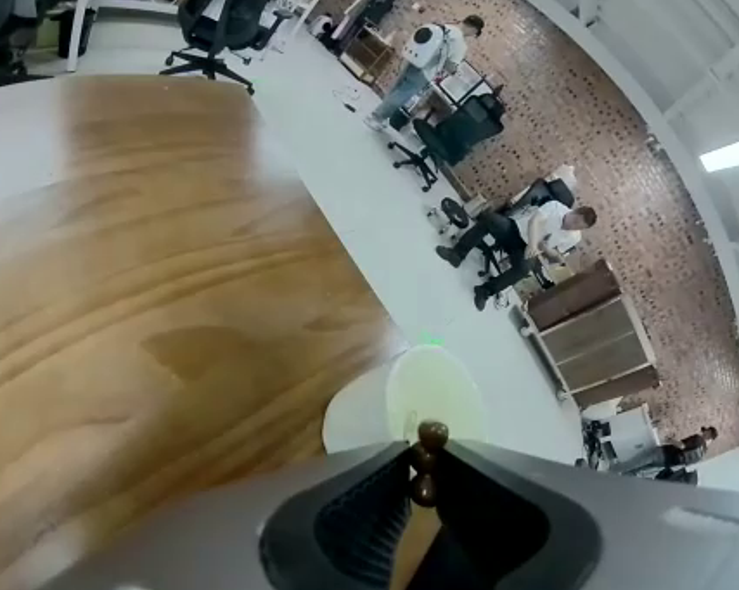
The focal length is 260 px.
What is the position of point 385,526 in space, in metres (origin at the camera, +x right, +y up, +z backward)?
(0.002, -0.088, -0.078)

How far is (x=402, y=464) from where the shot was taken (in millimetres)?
88

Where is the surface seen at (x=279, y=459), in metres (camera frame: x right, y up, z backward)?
(-0.083, -0.139, -0.201)

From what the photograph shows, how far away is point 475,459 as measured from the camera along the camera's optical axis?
2.89 inches

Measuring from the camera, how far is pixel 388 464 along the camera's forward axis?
0.264 ft

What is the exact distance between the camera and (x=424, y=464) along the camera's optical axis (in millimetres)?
90

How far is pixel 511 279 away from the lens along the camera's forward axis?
196.3 cm

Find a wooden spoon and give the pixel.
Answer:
(414, 532)

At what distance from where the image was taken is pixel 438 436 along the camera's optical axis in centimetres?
9.1

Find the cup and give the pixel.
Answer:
(414,400)

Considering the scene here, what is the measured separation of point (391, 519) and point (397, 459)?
0.027 meters

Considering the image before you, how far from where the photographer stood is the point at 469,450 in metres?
0.080

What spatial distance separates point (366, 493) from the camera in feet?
0.230
